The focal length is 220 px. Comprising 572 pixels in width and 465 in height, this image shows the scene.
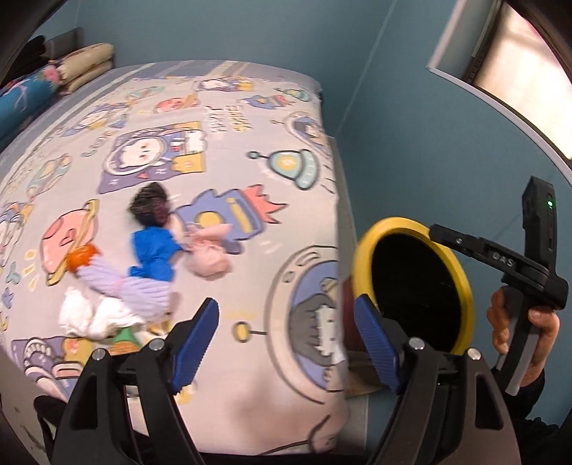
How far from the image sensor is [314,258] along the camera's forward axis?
347mm

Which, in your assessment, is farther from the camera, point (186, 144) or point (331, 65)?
point (331, 65)

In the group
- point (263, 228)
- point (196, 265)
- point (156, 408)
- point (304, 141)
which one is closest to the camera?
point (156, 408)

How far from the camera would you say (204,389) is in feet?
0.67

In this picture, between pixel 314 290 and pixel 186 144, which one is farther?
pixel 186 144

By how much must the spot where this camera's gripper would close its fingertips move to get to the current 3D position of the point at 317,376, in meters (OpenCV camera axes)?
(0.040, 0.137, 0.115)

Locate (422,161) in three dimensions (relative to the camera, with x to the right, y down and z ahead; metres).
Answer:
(0.474, -0.283, 0.621)

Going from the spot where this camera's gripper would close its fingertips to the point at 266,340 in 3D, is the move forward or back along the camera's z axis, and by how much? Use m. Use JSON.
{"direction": "forward", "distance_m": 0.126}

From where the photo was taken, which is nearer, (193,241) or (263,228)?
(193,241)

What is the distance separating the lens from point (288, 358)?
0.25 meters

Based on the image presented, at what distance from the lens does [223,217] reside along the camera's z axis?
1.165 ft

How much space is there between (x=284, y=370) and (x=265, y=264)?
15.1 centimetres

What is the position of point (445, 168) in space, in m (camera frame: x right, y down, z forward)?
(0.481, -0.227, 0.509)

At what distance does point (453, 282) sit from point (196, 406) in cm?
47.5

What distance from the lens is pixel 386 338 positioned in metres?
0.08

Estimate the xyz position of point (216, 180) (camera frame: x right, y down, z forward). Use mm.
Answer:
(-136, -123, 402)

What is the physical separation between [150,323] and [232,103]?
696 millimetres

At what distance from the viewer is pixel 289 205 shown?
402 mm

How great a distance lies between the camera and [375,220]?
909 millimetres

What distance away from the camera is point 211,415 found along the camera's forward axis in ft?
0.61

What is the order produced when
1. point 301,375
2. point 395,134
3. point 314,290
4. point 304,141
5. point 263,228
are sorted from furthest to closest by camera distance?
point 395,134 > point 304,141 > point 263,228 > point 314,290 > point 301,375

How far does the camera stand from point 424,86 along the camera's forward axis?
0.57 meters

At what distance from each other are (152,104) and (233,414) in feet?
2.88

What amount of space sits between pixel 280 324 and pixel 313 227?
183 millimetres

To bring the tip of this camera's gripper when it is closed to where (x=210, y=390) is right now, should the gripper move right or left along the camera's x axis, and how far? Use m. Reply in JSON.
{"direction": "left", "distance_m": 0.089}

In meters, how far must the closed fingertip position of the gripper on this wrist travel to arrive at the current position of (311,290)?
0.19

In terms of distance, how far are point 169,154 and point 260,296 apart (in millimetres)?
379
